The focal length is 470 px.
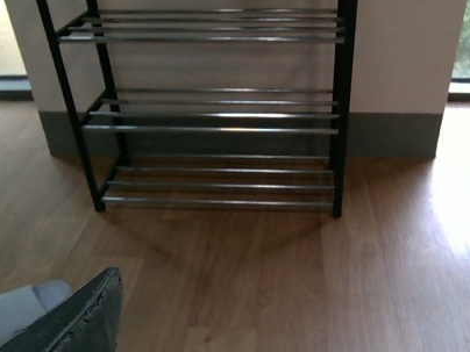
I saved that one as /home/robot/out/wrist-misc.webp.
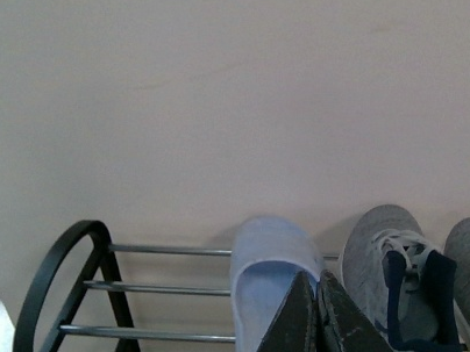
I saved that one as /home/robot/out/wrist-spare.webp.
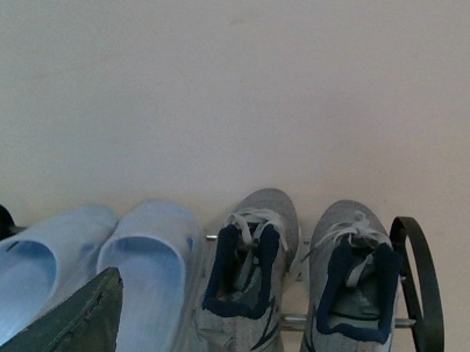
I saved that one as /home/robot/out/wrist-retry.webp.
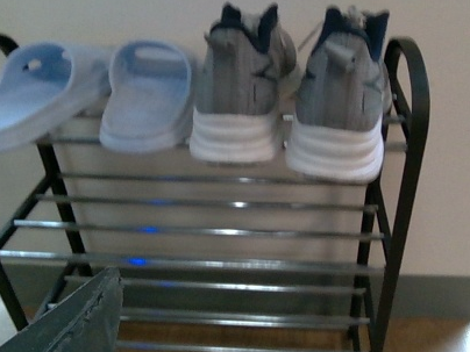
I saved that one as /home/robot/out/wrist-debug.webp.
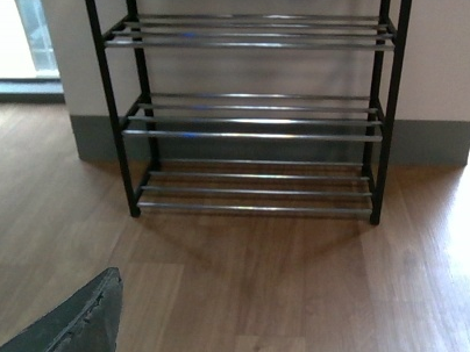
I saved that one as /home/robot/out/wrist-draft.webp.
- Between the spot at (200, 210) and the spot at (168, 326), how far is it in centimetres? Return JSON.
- {"result_cm": 30.3}
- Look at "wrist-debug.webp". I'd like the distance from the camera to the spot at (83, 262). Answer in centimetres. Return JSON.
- {"result_cm": 69.7}
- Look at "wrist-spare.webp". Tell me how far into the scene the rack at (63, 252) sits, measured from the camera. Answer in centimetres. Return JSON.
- {"result_cm": 45.5}
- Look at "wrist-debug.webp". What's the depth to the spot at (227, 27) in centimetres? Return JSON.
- {"result_cm": 37.6}
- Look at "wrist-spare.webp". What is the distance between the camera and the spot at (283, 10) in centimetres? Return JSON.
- {"result_cm": 41.9}
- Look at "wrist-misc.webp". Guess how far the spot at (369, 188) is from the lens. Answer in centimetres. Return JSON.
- {"result_cm": 101.6}
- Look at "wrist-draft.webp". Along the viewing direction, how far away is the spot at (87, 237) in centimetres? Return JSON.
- {"result_cm": 92.2}
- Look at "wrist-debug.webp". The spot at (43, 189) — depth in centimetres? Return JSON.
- {"result_cm": 64.6}
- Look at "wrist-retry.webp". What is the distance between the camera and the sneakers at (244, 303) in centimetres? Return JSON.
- {"result_cm": 34.3}
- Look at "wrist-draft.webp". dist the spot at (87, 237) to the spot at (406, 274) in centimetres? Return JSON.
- {"result_cm": 60.2}
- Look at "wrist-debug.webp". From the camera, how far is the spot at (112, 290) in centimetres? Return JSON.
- {"result_cm": 9.5}
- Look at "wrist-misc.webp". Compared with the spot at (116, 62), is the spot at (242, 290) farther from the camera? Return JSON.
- {"result": false}
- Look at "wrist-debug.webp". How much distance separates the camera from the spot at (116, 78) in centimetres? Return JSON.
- {"result_cm": 47.3}
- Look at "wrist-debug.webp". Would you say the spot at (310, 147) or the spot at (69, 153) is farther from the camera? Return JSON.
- {"result": "spot at (69, 153)"}
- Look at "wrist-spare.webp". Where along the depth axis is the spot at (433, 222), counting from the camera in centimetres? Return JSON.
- {"result_cm": 52.6}
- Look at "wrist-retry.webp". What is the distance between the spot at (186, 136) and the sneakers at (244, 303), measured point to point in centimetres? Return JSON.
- {"result_cm": 23.7}
